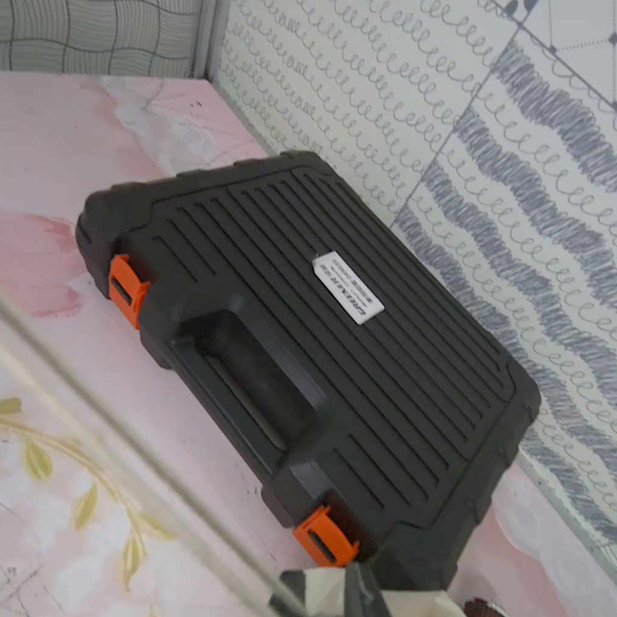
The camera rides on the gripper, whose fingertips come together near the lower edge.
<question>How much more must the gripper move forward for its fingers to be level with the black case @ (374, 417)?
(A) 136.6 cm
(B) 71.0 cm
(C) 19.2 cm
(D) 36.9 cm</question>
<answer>(C)</answer>
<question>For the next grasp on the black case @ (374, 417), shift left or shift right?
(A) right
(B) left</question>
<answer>(A)</answer>
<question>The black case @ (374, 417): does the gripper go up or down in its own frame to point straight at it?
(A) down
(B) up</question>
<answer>(A)</answer>
